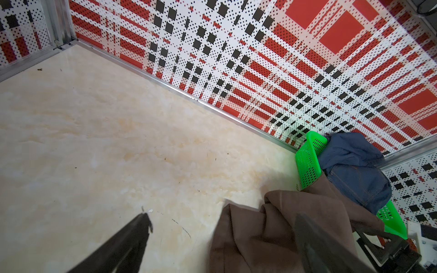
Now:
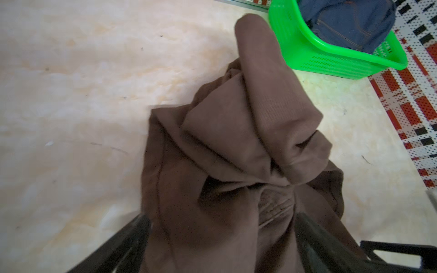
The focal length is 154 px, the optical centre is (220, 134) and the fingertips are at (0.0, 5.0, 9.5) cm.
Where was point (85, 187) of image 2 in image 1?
[159, 255]
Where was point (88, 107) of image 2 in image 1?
[178, 191]
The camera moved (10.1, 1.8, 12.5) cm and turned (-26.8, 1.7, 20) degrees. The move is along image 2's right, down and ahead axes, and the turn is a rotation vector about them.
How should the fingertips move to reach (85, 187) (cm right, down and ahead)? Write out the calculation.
Same point in image 1: (159, 255)
Lens distortion: small
Without the rotation = (159, 255) rotated by (26.8, -1.7, -20) degrees = (192, 177)
Disparity in x = 192 - 85 = 107 px
Pixels from centre = 192 - 220 = -28 px
Depth = (focal length * move right - pixels from centre * move ahead) / disparity = (154 * 10.1 - (-28) * 12.5) / 107 = (1555.4 - (-350)) / 107 = 1905.4 / 107 = 17.8 cm
Right of the camera: about -15.7 cm
Down from the camera: about 5.7 cm
Offset = (right, down, depth) - fingertips = (-15.7, 5.7, 17.8) - (0.0, 5.0, 9.5) = (-15.7, 0.7, 8.3) cm
Between the fingers? no
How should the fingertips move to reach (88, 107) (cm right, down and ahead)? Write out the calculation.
Same point in image 1: (178, 191)
Lens distortion: small
Without the rotation = (178, 191) rotated by (26.8, -1.7, -20) degrees = (185, 129)
Disparity in x = 185 - 88 = 97 px
Pixels from centre = 185 - 220 = -35 px
Depth = (focal length * move right - pixels from centre * move ahead) / disparity = (154 * 10.1 - (-35) * 12.5) / 97 = (1555.4 - (-437.5)) / 97 = 1992.9 / 97 = 20.5 cm
Right of the camera: about -17.7 cm
Down from the camera: about -3.4 cm
Offset = (right, down, depth) - fingertips = (-17.7, -3.4, 20.5) - (0.0, 5.0, 9.5) = (-17.7, -8.4, 11.0) cm
Between the fingers? no
